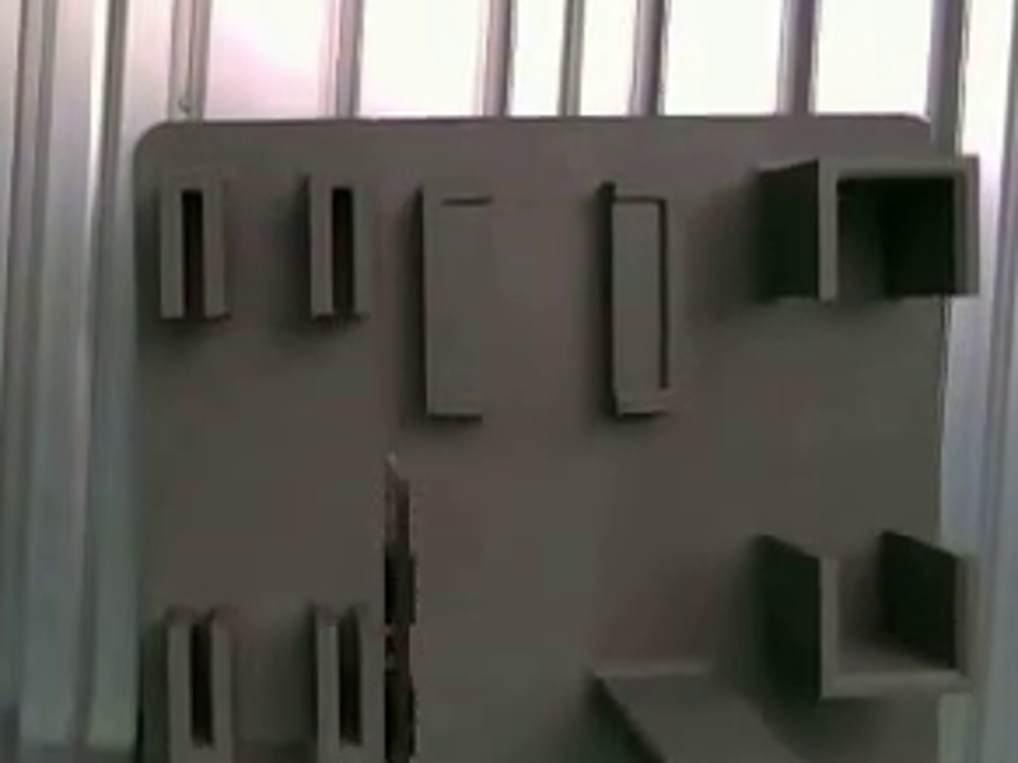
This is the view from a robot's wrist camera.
how wide is the grey holder block located at (x=886, y=624), more than 12 cm? (yes/no)
=> No
Estimate how far from the lens the grey holder block located at (x=886, y=624) is. (Unit: centimetres)
=> About 35.5 cm
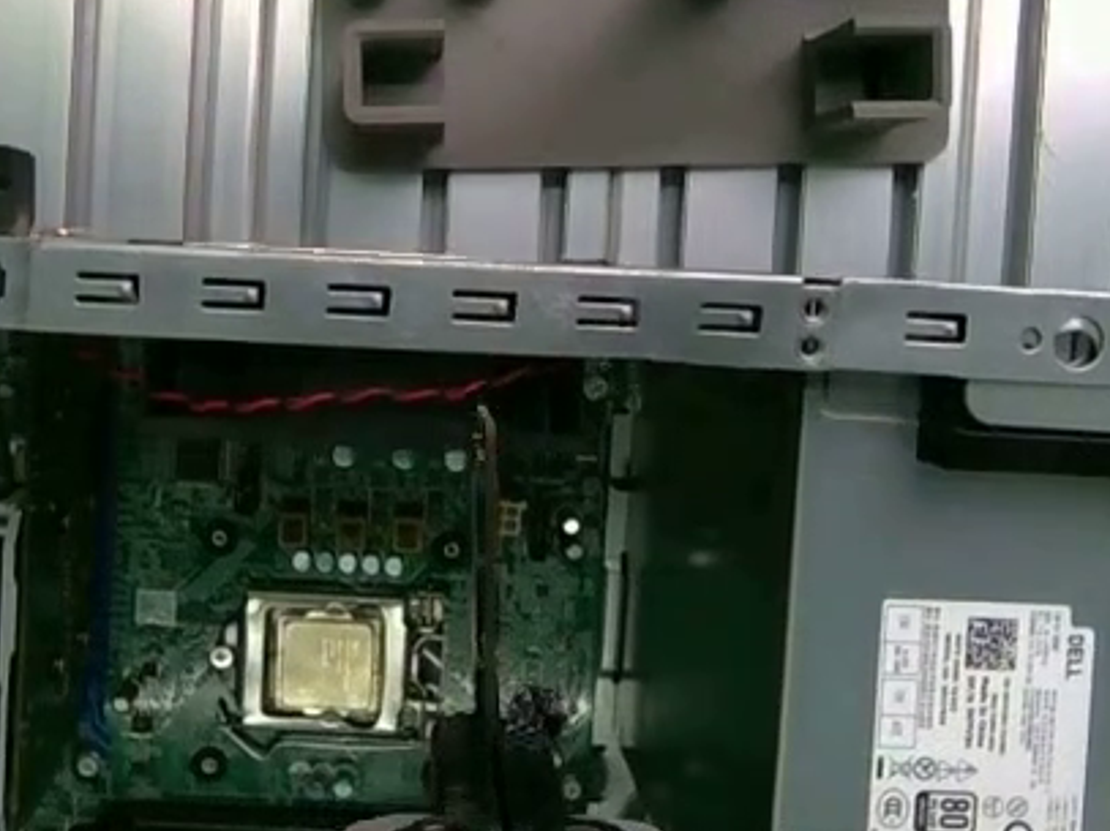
how wide is the processor socket, more than 4 cm? (yes/no)
=> Yes
Estimate how far from the lens the grey holder block located at (x=874, y=72) is. (Unit: centimetres)
=> About 33.8 cm
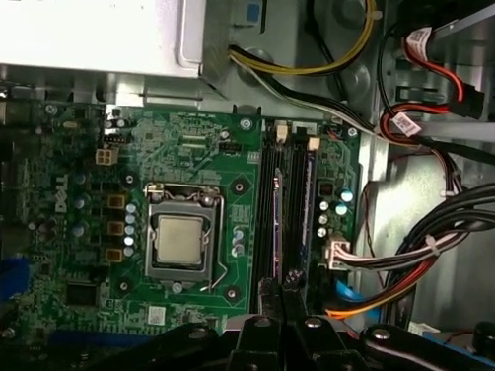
how wide is the CPU socket, more than 7 cm? (yes/no)
=> No
Estimate how far from the lens the CPU socket is. (Unit: centimetres)
=> About 26.3 cm
